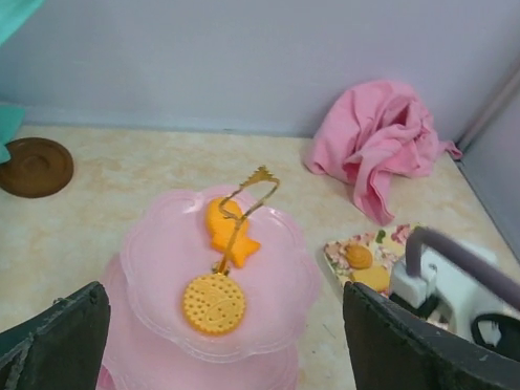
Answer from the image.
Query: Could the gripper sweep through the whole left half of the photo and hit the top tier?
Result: yes
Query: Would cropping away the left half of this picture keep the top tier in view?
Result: no
